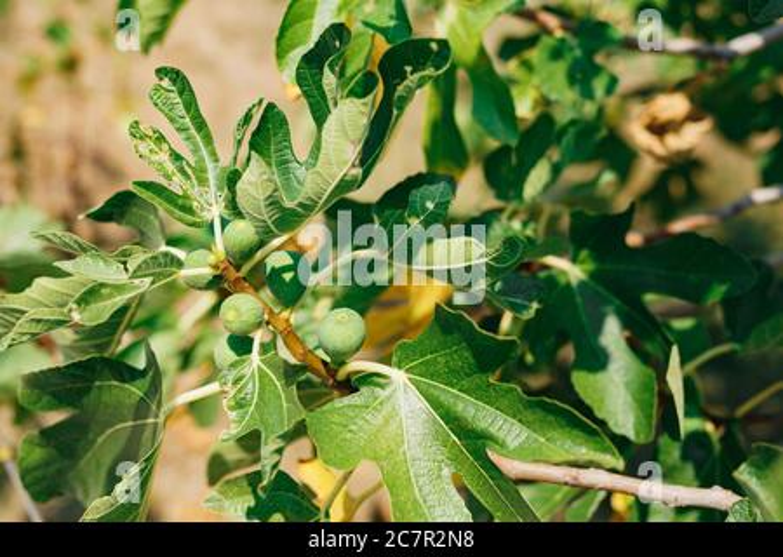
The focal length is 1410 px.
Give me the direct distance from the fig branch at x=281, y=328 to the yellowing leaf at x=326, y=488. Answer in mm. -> 179 mm
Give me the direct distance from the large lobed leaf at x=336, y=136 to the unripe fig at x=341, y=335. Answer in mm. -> 101 mm
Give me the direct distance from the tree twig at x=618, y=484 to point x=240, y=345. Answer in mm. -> 212 mm
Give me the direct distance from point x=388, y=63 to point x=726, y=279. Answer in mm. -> 273 mm
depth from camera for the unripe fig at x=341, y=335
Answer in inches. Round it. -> 28 in
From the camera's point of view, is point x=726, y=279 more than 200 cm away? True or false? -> false
